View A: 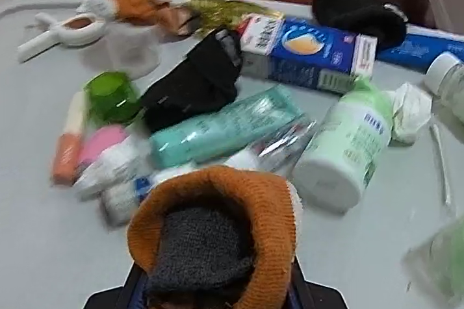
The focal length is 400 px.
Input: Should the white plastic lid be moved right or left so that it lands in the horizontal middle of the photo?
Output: left
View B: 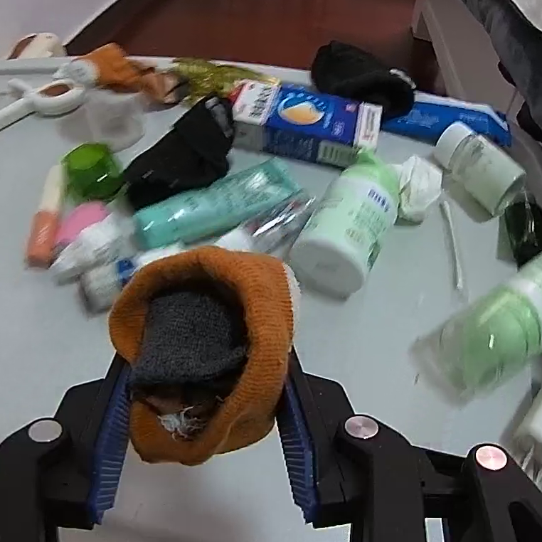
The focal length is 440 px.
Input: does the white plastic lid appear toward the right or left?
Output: right
